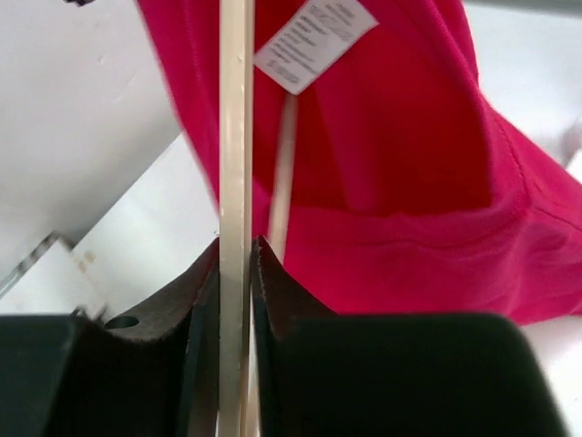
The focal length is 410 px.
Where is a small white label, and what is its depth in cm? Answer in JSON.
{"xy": [329, 24], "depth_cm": 14.9}
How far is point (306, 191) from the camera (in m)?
0.191
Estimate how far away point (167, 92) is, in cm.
72.5
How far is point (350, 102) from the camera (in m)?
0.170
